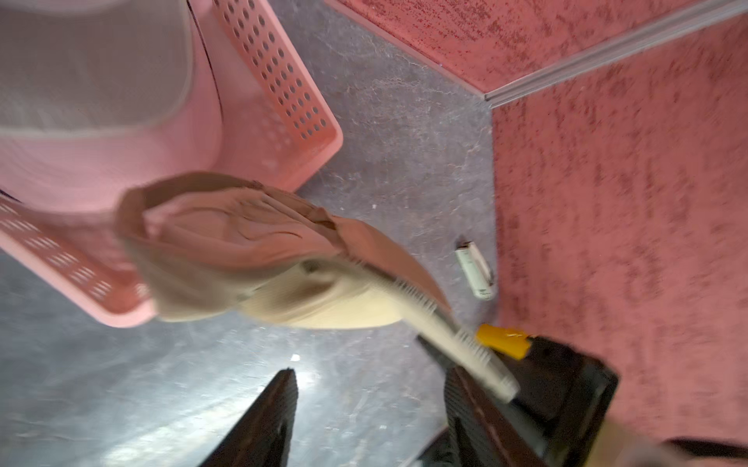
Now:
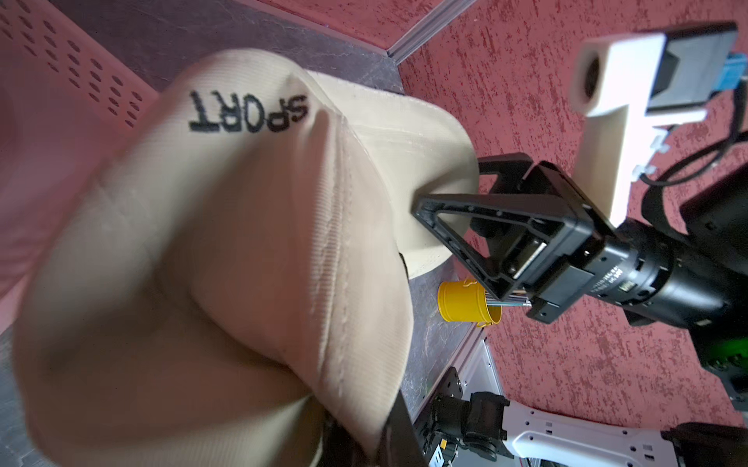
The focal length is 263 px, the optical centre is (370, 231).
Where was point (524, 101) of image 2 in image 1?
[615, 177]
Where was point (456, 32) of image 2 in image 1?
[559, 94]
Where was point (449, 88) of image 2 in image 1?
[537, 143]
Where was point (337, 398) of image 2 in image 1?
moved
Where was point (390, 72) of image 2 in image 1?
[484, 116]
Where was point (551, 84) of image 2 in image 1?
[648, 168]
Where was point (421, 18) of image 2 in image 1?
[527, 74]
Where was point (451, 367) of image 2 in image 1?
hidden
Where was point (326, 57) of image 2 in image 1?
[435, 93]
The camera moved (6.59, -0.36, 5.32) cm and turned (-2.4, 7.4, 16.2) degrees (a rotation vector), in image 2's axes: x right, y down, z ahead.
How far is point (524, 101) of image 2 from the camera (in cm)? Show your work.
Same point in image 1: (615, 177)
Lens distortion: small, but non-square pixels can throw off triangulation
Depth: about 58.2 cm
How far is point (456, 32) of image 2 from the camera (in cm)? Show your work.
Same point in image 1: (559, 94)
Lens distortion: small, but non-square pixels can throw off triangulation
Depth: about 63.1 cm
